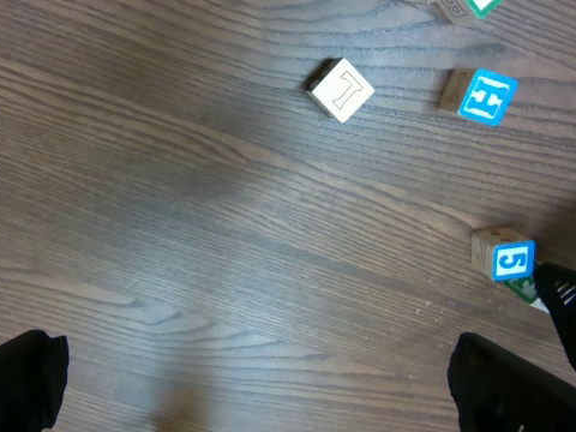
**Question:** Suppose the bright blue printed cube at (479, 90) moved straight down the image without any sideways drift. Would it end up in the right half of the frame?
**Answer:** yes

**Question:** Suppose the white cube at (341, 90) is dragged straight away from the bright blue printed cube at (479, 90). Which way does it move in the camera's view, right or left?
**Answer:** left

